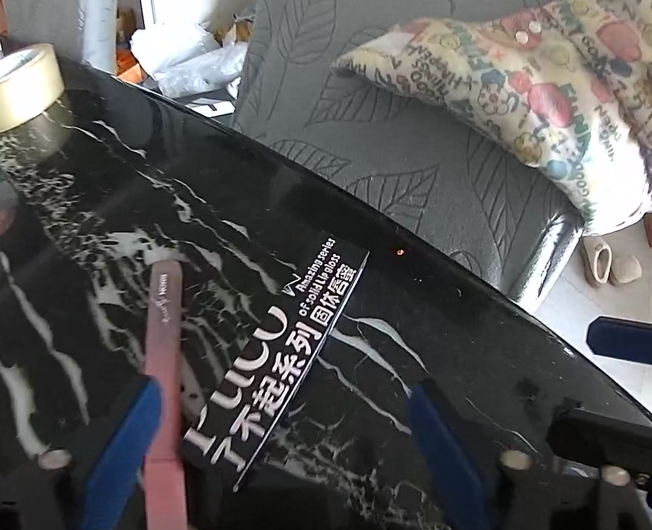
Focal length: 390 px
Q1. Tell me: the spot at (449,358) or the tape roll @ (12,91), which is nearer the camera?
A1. spot at (449,358)

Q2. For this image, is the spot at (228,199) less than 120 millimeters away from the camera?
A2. no

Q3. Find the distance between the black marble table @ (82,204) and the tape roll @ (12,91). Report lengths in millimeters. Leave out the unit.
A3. 173

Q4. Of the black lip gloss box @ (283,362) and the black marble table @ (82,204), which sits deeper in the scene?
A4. black marble table

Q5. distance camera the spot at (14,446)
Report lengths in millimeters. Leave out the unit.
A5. 115

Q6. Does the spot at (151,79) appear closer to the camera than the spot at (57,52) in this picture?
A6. no

